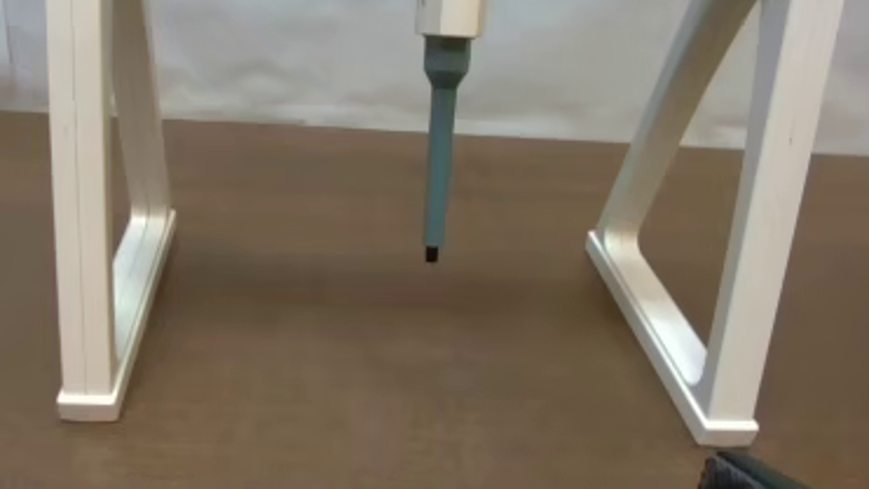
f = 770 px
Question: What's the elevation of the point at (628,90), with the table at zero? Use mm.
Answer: around 42 millimeters

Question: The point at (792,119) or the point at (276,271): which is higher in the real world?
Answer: the point at (792,119)

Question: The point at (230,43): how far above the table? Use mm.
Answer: around 63 millimeters

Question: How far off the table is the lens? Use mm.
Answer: around 253 millimeters

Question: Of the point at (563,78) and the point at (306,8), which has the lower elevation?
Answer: the point at (563,78)

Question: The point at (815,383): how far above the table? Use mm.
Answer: around 0 millimeters

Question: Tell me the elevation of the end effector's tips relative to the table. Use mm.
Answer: around 176 millimeters

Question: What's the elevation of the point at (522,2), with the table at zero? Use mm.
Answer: around 107 millimeters

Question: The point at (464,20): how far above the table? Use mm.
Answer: around 179 millimeters

